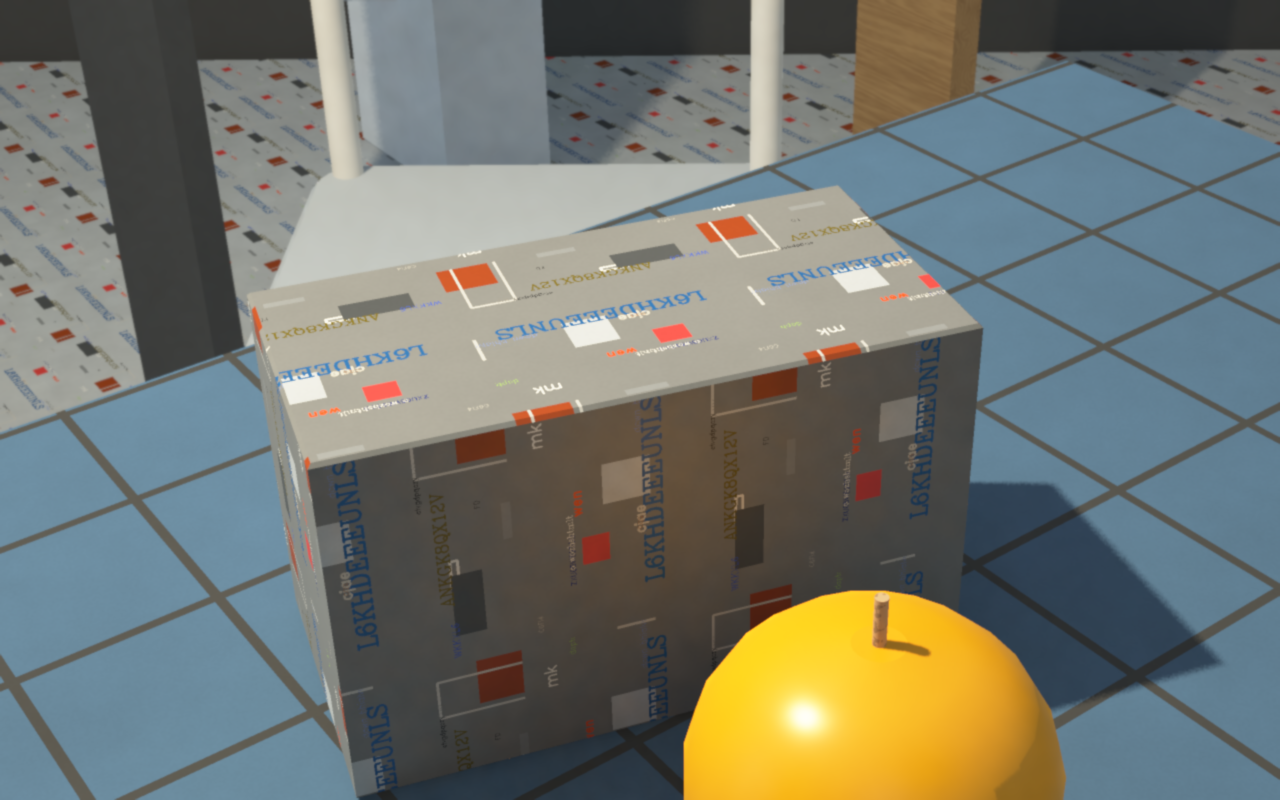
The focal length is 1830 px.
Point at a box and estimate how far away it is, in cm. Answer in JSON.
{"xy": [604, 467], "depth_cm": 35.1}
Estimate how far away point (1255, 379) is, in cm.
50.0
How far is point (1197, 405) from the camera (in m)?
0.490
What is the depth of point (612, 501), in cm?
35.6
